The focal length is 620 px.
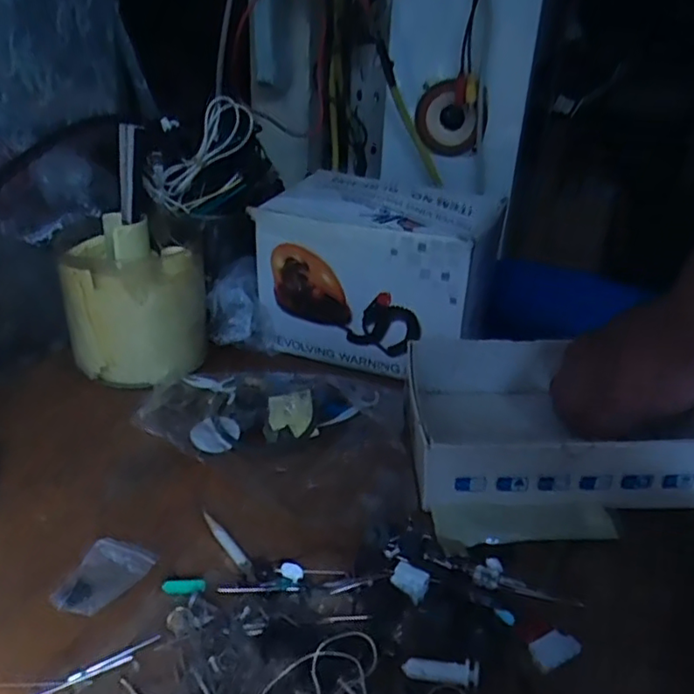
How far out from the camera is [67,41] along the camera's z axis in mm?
689

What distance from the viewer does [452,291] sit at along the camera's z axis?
0.523m

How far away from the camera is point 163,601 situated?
35.6cm

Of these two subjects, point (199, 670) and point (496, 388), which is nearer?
point (199, 670)

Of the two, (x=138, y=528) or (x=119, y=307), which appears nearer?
(x=138, y=528)

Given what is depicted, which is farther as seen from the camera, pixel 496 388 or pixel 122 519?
pixel 496 388

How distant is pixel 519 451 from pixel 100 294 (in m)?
0.352

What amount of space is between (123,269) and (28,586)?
9.96 inches

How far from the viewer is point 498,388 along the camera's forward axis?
55.3 cm

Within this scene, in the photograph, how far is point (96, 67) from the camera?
0.737m

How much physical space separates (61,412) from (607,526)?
43.8cm

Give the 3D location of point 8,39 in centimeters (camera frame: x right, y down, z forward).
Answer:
(-34.2, -31.0, 62.5)

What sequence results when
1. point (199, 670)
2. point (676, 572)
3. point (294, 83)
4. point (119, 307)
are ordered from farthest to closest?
point (294, 83), point (119, 307), point (676, 572), point (199, 670)

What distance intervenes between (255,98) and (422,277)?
0.361 m

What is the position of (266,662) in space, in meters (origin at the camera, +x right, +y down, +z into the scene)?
(-0.042, 0.164, 0.323)

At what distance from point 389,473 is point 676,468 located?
19.2 cm

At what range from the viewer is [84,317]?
0.526 metres

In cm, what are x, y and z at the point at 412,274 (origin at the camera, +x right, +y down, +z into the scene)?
(5.5, -6.1, 52.0)

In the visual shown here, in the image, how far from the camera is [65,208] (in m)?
0.657

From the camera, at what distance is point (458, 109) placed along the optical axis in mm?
674

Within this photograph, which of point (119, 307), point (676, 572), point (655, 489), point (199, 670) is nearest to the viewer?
point (199, 670)

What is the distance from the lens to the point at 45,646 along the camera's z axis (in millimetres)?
329
